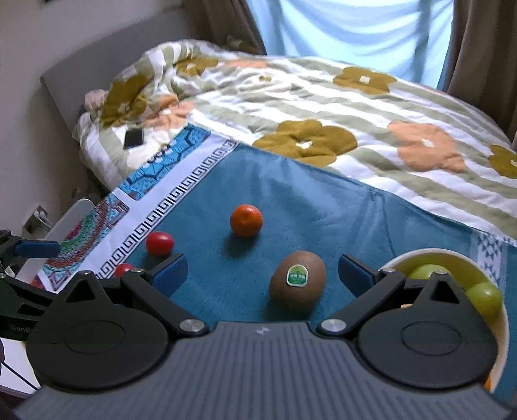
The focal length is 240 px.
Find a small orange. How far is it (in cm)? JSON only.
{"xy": [246, 220], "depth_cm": 26.0}
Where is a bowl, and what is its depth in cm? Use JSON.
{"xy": [416, 257], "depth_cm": 19.8}
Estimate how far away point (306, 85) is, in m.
0.936
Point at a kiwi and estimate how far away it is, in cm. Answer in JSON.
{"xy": [298, 280], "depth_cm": 20.0}
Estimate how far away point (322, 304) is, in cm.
21.5
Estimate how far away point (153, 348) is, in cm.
4.5
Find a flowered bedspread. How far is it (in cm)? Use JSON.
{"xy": [355, 106], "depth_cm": 78.3}
